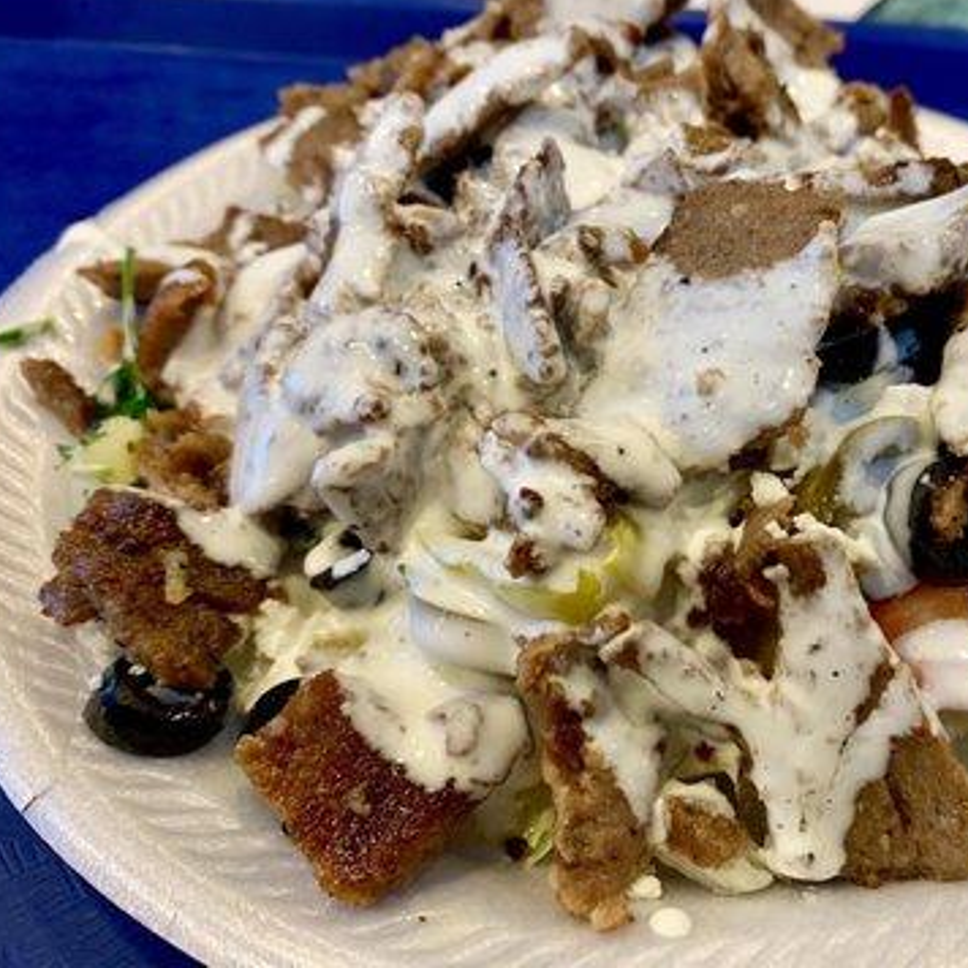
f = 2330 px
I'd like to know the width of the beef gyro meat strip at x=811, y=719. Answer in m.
0.028 m

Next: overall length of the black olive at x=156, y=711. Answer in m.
0.022 m

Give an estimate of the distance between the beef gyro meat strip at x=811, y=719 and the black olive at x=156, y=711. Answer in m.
0.101 m

